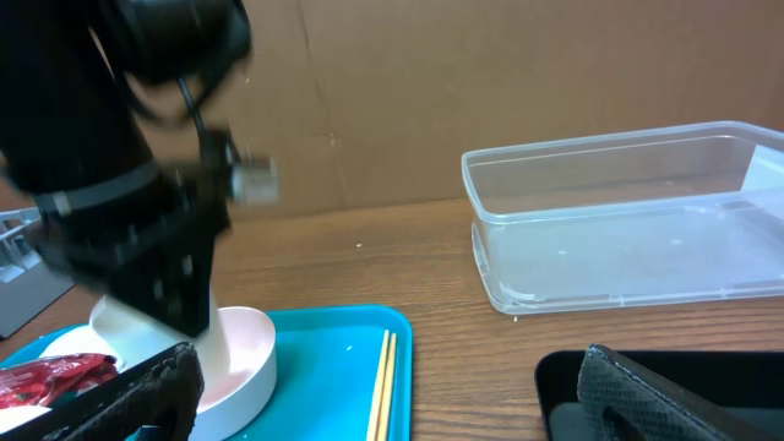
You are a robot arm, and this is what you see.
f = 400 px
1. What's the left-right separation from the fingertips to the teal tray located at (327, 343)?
Left: 5.8 cm.
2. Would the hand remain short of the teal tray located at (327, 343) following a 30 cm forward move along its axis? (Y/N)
N.
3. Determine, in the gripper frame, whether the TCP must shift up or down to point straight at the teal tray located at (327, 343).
Down.
